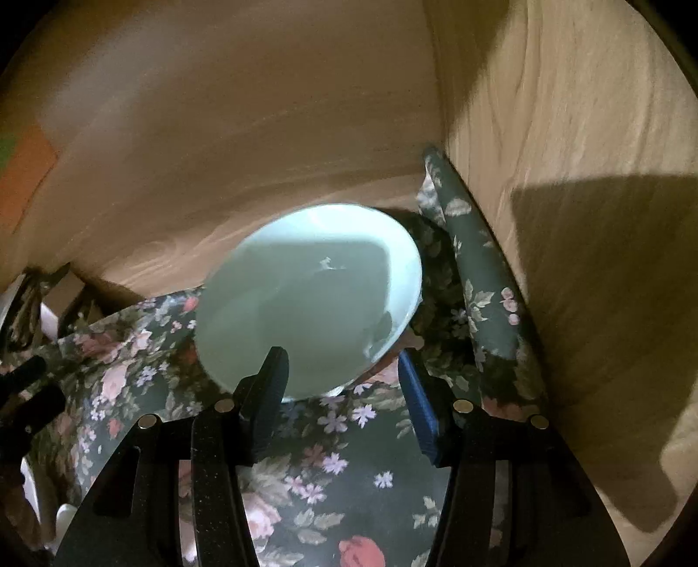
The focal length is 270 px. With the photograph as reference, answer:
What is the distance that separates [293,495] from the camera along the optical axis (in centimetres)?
12.1

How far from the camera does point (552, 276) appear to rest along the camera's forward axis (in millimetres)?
90

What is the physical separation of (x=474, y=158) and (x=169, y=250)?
0.886 feet

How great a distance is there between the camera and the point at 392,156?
185mm

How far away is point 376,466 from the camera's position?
0.123 metres

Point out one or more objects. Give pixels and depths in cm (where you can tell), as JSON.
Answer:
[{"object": "pale green bowl", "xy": [305, 300], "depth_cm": 20.9}, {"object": "side wall", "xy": [574, 261]}]

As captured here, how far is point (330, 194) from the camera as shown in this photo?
20.8cm

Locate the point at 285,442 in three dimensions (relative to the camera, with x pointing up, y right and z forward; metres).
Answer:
(-0.093, -0.033, 0.142)

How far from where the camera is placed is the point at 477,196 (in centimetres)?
14.4

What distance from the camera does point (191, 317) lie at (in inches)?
9.35

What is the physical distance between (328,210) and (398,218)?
0.231 feet

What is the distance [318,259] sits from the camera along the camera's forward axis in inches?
8.21

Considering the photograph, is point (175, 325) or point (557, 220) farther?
point (175, 325)

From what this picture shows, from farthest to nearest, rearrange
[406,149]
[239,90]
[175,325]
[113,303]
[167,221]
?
1. [113,303]
2. [175,325]
3. [167,221]
4. [406,149]
5. [239,90]

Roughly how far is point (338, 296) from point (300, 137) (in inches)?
4.72

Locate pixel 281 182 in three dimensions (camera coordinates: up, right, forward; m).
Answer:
(0.082, -0.046, 0.195)

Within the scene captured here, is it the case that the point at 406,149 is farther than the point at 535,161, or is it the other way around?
the point at 406,149
